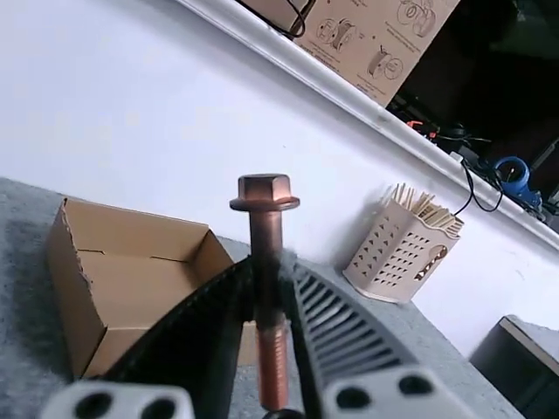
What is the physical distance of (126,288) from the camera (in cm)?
35.2

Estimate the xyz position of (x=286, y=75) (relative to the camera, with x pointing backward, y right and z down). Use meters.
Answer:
(-0.492, 0.009, -0.168)

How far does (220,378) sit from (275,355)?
0.127ft

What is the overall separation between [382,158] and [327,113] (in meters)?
0.140

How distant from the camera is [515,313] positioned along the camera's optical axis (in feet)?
3.533

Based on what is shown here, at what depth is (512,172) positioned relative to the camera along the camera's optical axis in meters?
0.927

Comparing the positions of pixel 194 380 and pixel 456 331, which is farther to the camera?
pixel 456 331

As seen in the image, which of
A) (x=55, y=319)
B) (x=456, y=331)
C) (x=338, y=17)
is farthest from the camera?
(x=456, y=331)

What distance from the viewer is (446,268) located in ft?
2.733

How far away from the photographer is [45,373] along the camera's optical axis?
0.794ft

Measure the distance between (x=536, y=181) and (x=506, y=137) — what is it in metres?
0.140

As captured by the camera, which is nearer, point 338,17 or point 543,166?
point 338,17

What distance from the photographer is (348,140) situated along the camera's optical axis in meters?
0.586

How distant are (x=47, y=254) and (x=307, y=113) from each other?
1.146 ft

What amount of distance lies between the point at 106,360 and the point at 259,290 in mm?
176

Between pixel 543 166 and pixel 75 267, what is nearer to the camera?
pixel 75 267

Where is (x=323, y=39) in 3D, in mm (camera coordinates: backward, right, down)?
(-528, 59, -228)

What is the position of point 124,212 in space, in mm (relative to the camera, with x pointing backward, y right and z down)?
(-362, -142, 2)

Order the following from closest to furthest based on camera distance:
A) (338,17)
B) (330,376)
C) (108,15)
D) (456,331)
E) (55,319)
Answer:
(330,376) → (55,319) → (108,15) → (338,17) → (456,331)

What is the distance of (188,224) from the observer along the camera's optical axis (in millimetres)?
411

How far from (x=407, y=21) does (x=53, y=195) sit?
50.9 cm

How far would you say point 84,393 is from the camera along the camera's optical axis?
0.075 meters

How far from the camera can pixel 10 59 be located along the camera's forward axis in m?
0.365
